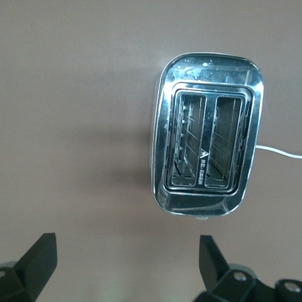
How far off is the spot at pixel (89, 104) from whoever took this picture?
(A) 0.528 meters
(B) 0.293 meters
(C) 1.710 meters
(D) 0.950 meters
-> A
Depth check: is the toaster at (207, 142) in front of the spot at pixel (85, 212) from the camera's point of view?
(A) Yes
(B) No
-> A
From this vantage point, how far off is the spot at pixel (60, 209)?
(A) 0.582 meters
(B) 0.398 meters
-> A
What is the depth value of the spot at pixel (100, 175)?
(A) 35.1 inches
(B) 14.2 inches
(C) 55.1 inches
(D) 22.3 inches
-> D
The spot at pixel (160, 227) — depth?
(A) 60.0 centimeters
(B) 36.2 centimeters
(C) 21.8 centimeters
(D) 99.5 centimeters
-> A
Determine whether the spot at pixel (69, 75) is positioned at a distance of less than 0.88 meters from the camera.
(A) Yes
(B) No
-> A
